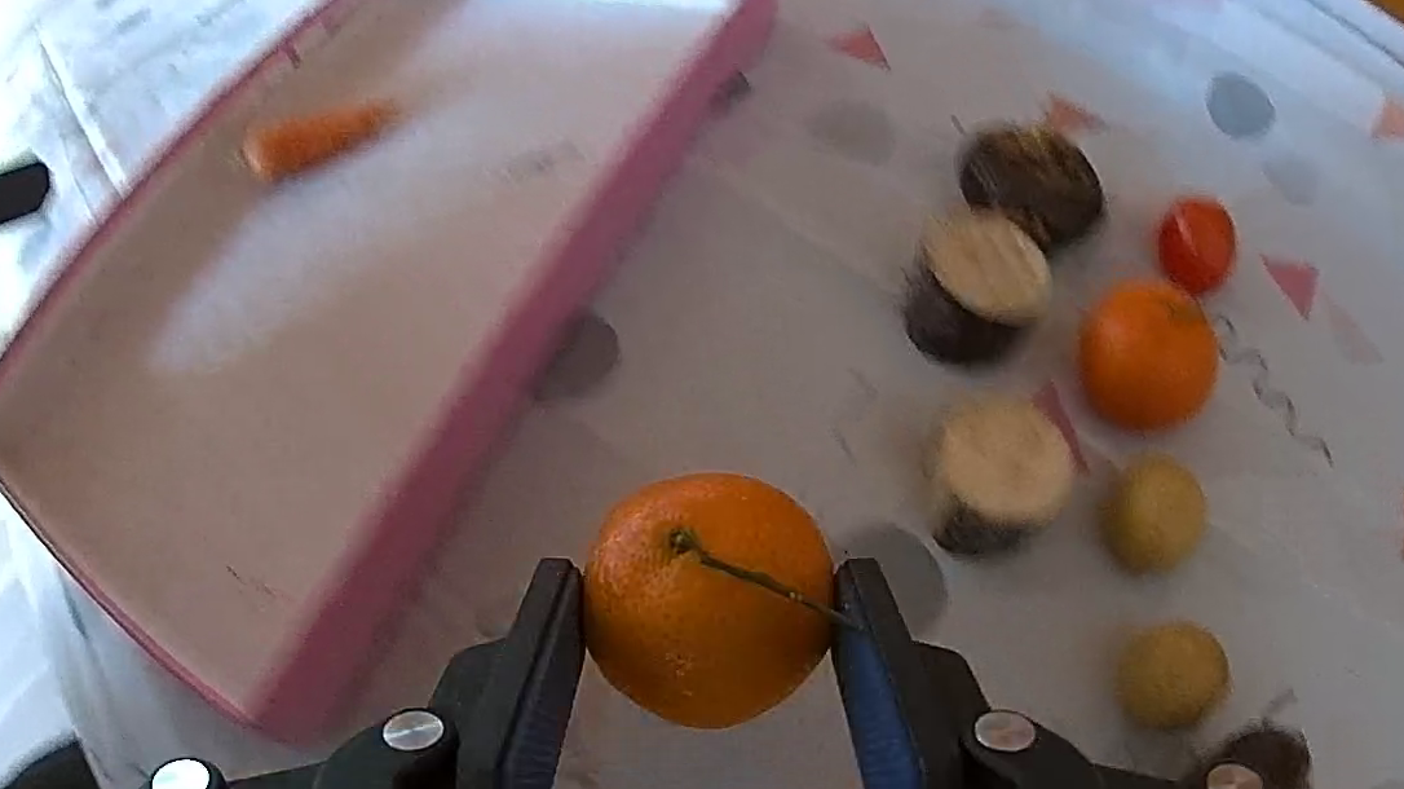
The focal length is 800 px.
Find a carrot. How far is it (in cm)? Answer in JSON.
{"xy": [281, 150], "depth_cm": 25.1}
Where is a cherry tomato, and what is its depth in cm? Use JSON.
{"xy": [1200, 243], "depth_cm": 20.6}
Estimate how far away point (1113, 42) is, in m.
0.278
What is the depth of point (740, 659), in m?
0.105
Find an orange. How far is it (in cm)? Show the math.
Pixel: (691, 640)
Edges: (585, 600), (831, 600)
Size in the image = 831 - 585 = 246 px
Real size ≈ 3.5 cm
Depth = focal length · real size / size in the image = 800 · 3.5 / 246 = 11.4 cm
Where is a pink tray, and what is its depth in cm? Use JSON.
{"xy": [244, 413], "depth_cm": 20.9}
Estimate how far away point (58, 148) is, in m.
0.325
